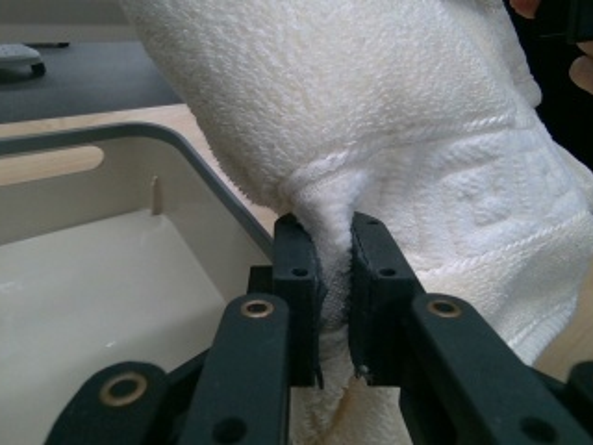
Q1. Find the depth of the surface at (536, 249).
[A] 2.6 centimetres
[B] 5.6 centimetres
[C] 1.2 centimetres
[D] 12.0 centimetres
A1. D

Q2. Find out if the surface at (126, 277) is farther than 20 centimetres from the camera
[A] Yes
[B] No
A2. A

Q3. Which is closer to where the photo was taken from, the surface at (132, 269) or the surface at (286, 138)?
[A] the surface at (286, 138)
[B] the surface at (132, 269)
A3. A

Q4. Distance from camera to the surface at (191, 288): does it exceed 20 centimetres?
[A] No
[B] Yes
A4. B

Q5. From where this photo was taken, how far away is the surface at (412, 221)?
[A] 11.3 centimetres
[B] 5.8 centimetres
A5. A

Q6. Give the depth of the surface at (510, 112) relative to the camera.
[A] 5.1 centimetres
[B] 12.6 centimetres
[C] 8.0 centimetres
[D] 19.9 centimetres
A6. B

Q7. Distance from the surface at (536, 249) to the surface at (191, 288)?
[A] 25.1 centimetres
[B] 13.1 centimetres
A7. A

